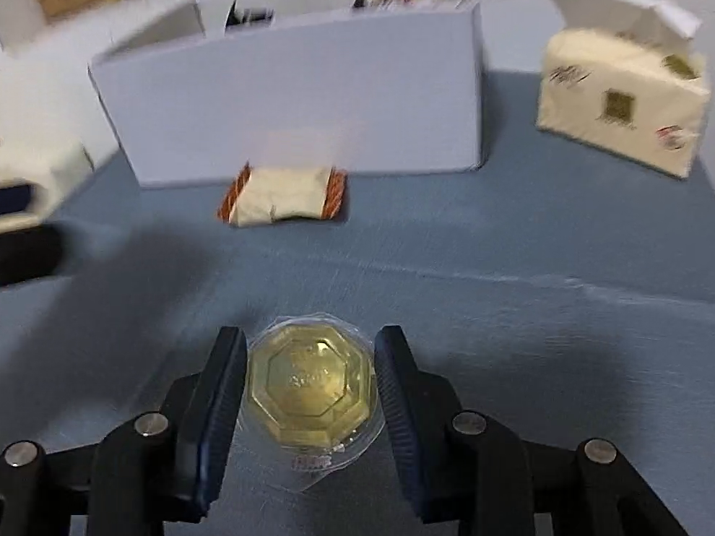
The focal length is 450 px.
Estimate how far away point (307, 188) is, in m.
0.296
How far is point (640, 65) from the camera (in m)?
0.226
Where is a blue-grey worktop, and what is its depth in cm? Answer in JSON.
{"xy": [568, 303], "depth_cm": 20.2}
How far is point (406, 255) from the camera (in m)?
0.253
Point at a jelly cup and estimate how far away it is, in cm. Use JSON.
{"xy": [314, 385], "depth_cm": 10.8}
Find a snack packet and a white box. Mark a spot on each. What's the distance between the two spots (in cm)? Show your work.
Snack packet: at (284, 194), depth: about 29.7 cm
White box: at (306, 96), depth: about 28.7 cm
Difference in the image plane: about 6.7 cm
Depth difference = 29.7 - 28.7 = 1.0 cm
Straight-line distance = sqrt(difference in the image plane^2 + depth difference^2) = sqrt(6.7^2 + 1.0^2) = 6.8 cm
